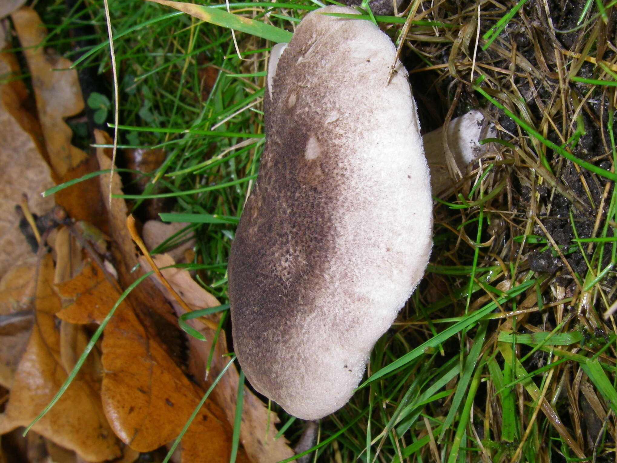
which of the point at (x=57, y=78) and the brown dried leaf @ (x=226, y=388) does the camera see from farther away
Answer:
The point at (x=57, y=78)
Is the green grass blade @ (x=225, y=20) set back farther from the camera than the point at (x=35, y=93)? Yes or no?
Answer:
No
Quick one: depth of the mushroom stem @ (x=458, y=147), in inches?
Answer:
4.5 in
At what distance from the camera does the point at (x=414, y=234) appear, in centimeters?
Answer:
8.1 cm
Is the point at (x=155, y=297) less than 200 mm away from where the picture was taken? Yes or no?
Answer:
Yes
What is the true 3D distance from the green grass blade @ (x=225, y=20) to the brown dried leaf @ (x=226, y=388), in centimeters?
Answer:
8.4 cm
